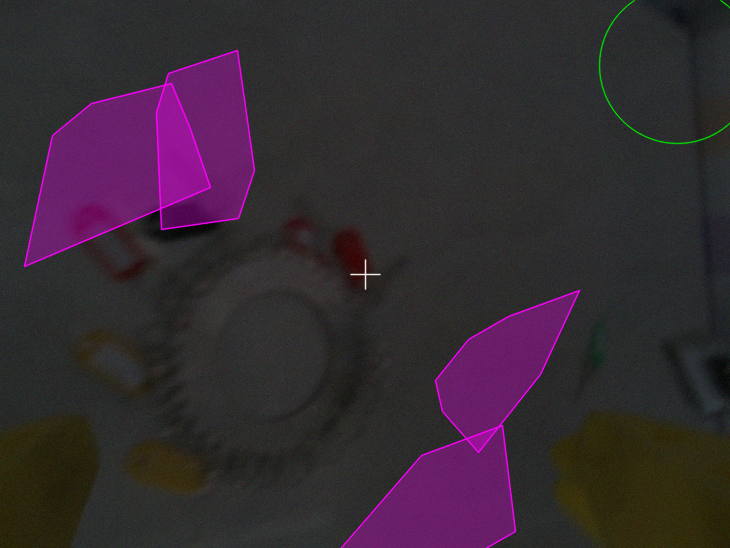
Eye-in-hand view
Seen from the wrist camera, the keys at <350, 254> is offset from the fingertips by 14 millimetres to the right.
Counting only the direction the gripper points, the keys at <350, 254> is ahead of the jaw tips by 251 millimetres.
